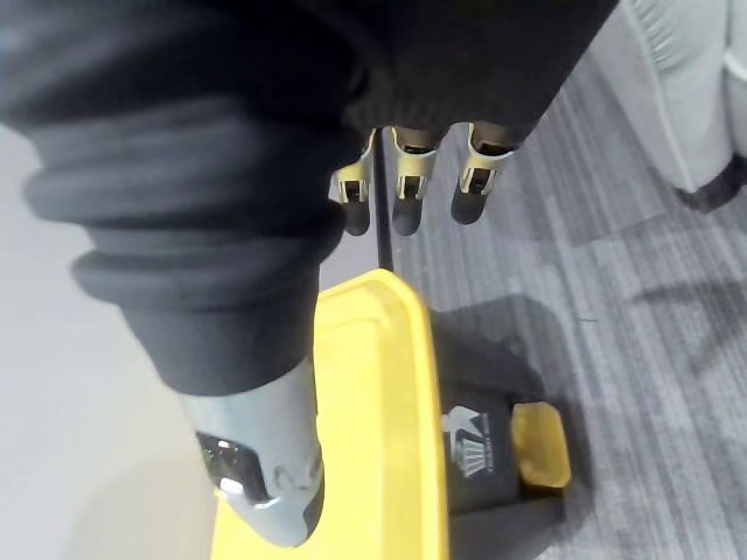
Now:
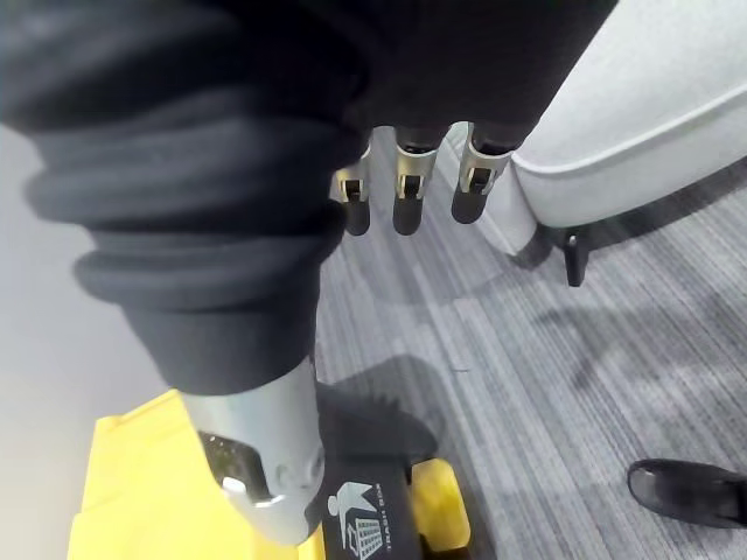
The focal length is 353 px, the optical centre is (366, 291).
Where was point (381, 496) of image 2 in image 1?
[486, 424]
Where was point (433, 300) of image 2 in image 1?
[565, 239]
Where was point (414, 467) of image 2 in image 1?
[517, 406]
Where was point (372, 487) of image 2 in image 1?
[480, 415]
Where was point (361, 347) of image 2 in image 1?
[472, 281]
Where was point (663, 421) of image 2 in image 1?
out of view
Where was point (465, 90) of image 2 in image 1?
on the gripper
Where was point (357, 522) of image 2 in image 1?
[465, 442]
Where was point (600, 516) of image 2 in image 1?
[726, 493]
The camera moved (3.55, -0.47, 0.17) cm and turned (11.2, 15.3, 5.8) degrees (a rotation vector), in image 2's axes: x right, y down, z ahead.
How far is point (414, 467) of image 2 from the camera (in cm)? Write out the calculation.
Match in image 1: (517, 406)
Lens distortion: small
Without the rotation = (517, 406) rotated by (-11.2, -15.3, -5.8) degrees = (436, 464)
Disparity in x = 436 - 414 = 22 px
Pixels from centre = 436 - 366 = 70 px
Depth = (focal length * move right - pixels from centre * move ahead) / disparity = (353 * 3.55 - 70 * 0.17) / 22 = (1253.15 - 11.9) / 22 = 1241.25 / 22 = 56.4 cm
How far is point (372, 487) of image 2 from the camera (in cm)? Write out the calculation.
Match in image 1: (480, 415)
Lens distortion: small
Without the rotation = (480, 415) rotated by (-11.2, -15.3, -5.8) degrees = (403, 482)
Disparity in x = 403 - 372 = 31 px
Pixels from centre = 403 - 366 = 37 px
Depth = (focal length * move right - pixels from centre * move ahead) / disparity = (353 * 3.55 - 37 * 0.17) / 31 = (1253.15 - 6.29) / 31 = 1246.86 / 31 = 40.2 cm
